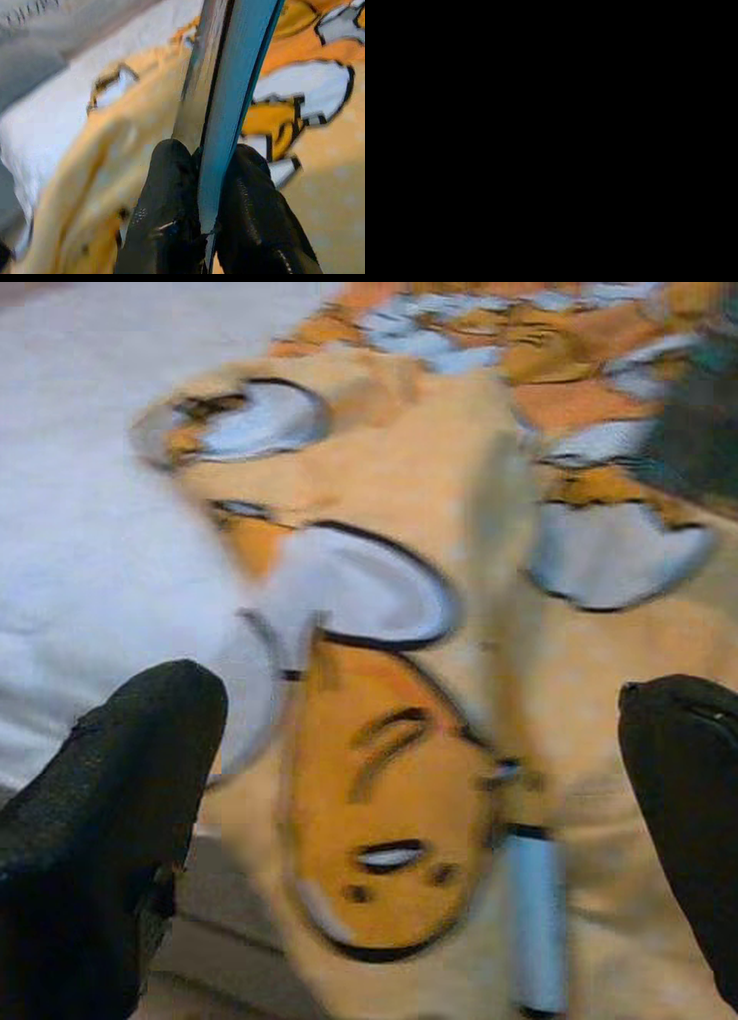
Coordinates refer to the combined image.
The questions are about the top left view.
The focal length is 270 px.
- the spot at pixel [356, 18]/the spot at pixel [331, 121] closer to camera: The spot at pixel [331, 121].
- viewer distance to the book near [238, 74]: 6 cm.
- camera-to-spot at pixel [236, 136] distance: 7 cm.
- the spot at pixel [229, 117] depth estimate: 6 cm.
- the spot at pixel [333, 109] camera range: 26 cm.
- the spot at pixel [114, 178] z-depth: 26 cm.
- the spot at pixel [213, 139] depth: 7 cm.
